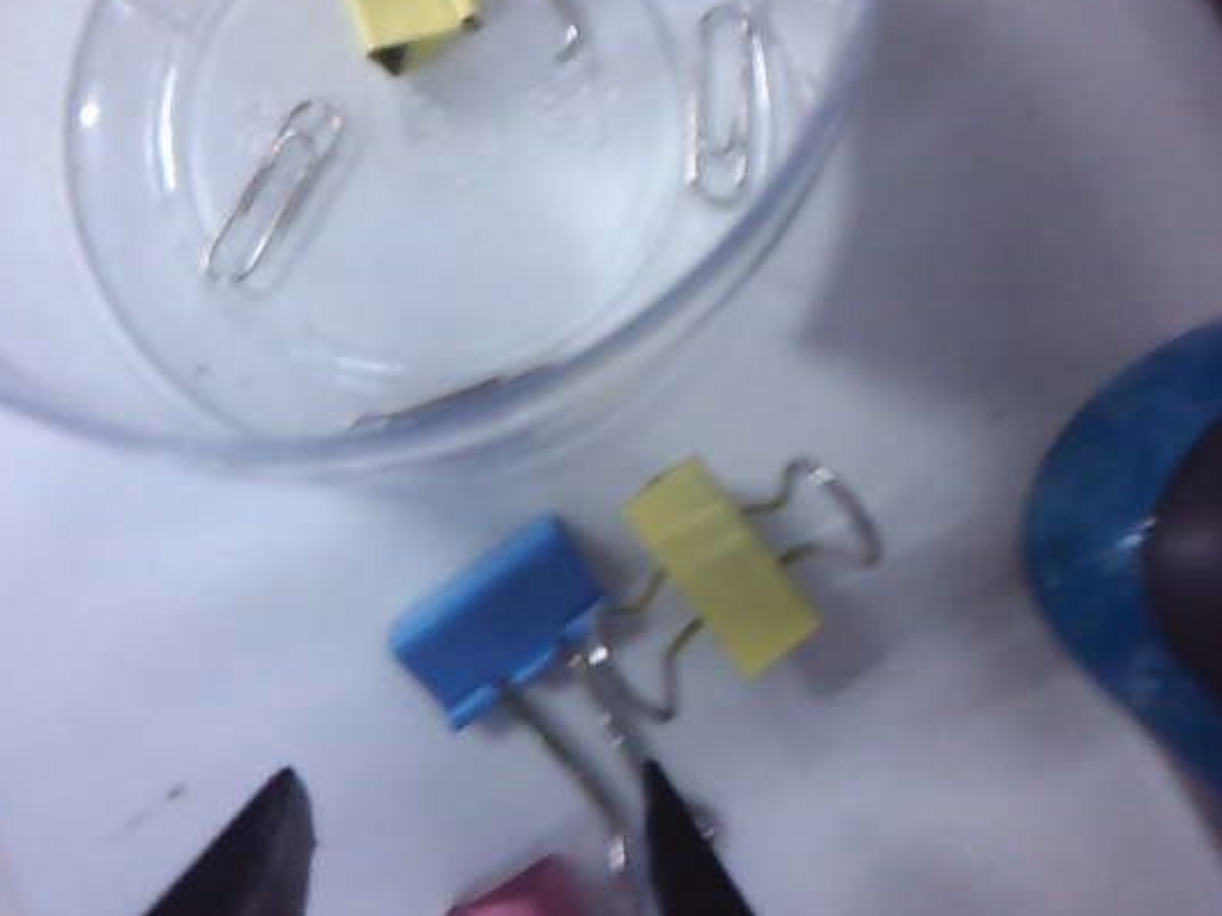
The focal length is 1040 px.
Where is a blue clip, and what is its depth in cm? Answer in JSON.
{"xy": [498, 622], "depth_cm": 13.1}
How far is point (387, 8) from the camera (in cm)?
13.4
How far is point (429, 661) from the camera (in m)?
0.130
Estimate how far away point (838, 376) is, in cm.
14.2
